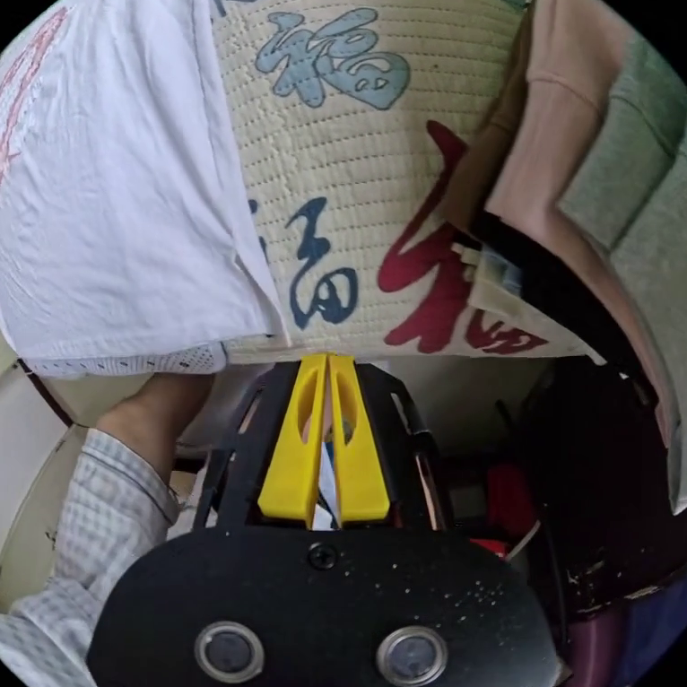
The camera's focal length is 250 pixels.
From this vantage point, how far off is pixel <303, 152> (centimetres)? 17.0 centimeters
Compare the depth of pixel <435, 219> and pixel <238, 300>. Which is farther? Pixel <238, 300>
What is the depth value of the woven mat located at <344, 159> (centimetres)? 17.2 centimeters
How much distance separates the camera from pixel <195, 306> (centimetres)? 25.1 centimeters
